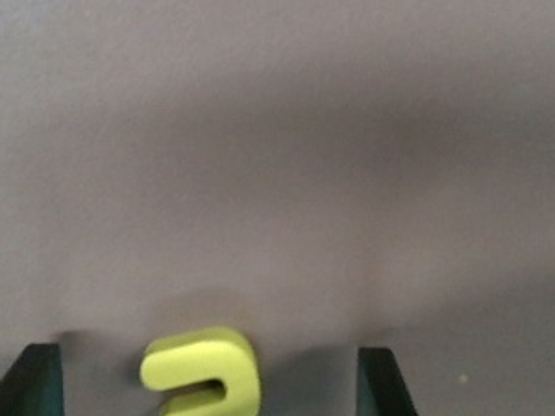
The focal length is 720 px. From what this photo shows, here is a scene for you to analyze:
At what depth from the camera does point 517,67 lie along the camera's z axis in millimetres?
156

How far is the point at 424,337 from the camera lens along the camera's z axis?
0.17 metres

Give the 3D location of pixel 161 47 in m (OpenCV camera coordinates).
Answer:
(-0.025, -0.034, 0.150)

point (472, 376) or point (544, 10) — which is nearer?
point (544, 10)

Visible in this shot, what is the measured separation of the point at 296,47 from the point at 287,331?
64mm

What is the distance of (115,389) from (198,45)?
3.16 inches

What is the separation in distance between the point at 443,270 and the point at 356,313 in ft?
0.07

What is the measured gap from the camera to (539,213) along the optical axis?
0.540 ft

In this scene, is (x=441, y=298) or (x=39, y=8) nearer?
(x=39, y=8)

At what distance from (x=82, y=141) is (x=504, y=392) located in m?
0.11

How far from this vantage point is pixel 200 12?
0.15 m

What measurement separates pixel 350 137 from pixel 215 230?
3.6cm

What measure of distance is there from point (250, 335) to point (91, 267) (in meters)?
0.04

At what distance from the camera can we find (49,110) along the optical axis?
0.497ft

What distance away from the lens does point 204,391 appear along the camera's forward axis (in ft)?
0.55

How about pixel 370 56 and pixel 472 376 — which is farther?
pixel 472 376

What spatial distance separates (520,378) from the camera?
17.4 cm

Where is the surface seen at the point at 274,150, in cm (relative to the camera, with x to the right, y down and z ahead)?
(-0.1, -1.3, 15.7)

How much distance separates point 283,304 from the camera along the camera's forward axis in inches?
6.53

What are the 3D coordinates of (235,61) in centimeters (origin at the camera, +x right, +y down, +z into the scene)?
(-0.9, -3.2, 15.2)

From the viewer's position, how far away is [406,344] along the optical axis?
170 millimetres
